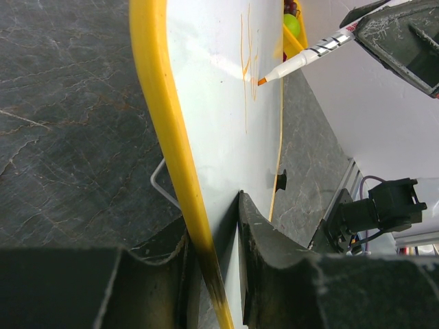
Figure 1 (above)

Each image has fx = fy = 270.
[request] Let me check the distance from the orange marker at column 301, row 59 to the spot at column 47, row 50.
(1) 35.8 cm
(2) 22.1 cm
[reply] (2) 22.1 cm
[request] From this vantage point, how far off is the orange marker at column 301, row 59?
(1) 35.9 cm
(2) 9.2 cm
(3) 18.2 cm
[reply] (3) 18.2 cm
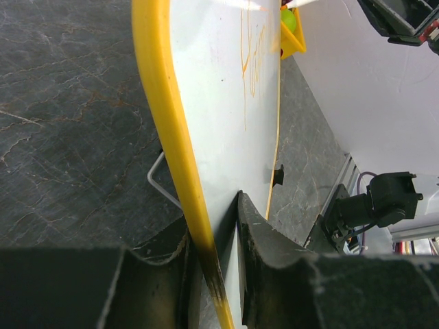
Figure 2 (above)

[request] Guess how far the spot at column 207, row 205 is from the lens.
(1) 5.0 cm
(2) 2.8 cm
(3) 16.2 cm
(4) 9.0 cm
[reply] (4) 9.0 cm
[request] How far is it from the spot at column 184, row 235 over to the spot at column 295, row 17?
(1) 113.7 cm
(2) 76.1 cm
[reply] (2) 76.1 cm
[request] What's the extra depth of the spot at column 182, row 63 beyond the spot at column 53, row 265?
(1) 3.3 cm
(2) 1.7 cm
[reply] (1) 3.3 cm
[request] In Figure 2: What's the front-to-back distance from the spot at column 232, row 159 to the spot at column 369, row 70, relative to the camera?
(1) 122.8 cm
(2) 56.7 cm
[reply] (2) 56.7 cm
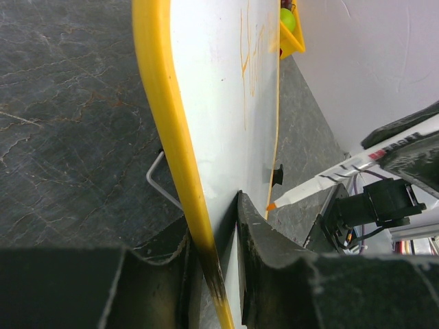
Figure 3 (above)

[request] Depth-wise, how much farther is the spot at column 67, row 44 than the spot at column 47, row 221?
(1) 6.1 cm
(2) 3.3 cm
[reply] (1) 6.1 cm
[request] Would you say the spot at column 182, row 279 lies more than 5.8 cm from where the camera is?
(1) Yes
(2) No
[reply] (1) Yes
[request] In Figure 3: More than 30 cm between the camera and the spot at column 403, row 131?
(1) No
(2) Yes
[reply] (1) No
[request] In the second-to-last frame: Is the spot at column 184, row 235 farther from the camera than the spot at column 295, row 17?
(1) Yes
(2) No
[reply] (2) No
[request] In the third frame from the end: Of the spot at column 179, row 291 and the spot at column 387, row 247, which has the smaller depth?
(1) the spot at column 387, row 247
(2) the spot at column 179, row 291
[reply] (2) the spot at column 179, row 291
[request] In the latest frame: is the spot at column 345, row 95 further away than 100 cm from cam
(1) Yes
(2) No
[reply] (2) No
